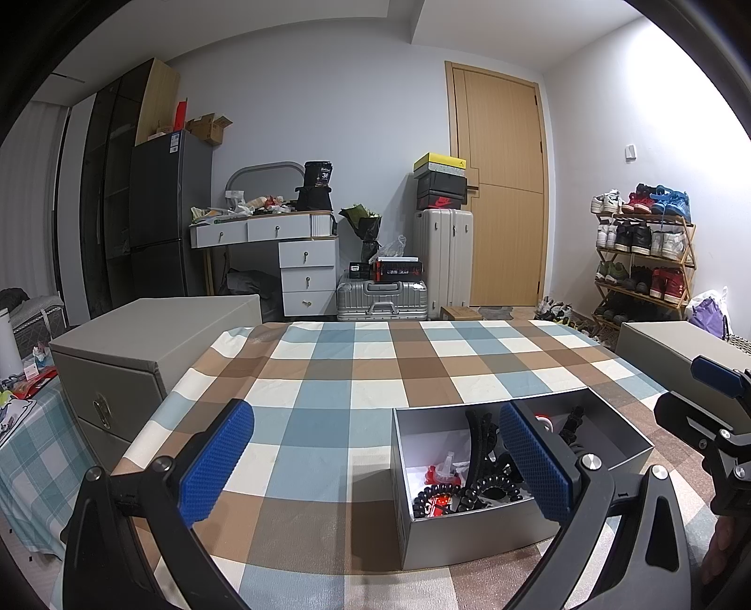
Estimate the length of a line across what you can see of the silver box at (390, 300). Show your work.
Real size ≈ 47.0 cm
Endpoints: (337, 300), (427, 300)
Apparent size = 427 - 337 = 90 px
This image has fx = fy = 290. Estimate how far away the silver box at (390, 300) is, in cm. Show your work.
Depth = focal length · real size / apparent size = 290 · 47.0 / 90 = 151.4 cm
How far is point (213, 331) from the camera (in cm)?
42.8
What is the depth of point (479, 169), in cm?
195.2
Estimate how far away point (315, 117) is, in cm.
174.2
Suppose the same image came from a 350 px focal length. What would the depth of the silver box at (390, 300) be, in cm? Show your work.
Depth = focal length · real size / apparent size = 350 · 47.0 / 90 = 182.8 cm
